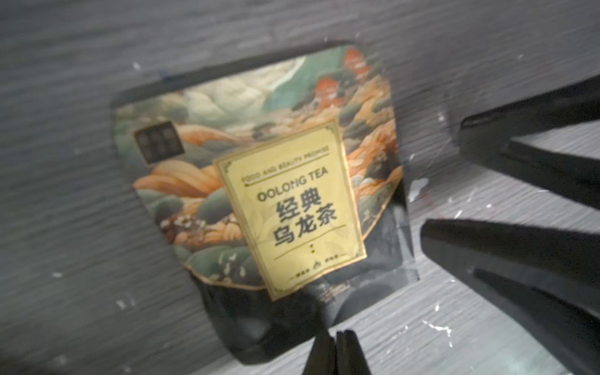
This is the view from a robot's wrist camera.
Is the separation between the surface at (332, 220) and the camera under 0.2 m?
a. Yes
b. No
Answer: a. Yes
From the camera's point of view, is the surface at (509, 77) or the surface at (287, 171) farther away?
a. the surface at (287, 171)
b. the surface at (509, 77)
Answer: b. the surface at (509, 77)
Estimate how far from the lens the surface at (312, 354) is.
a. 0.271 m
b. 0.146 m
c. 0.042 m
d. 0.079 m
Answer: d. 0.079 m
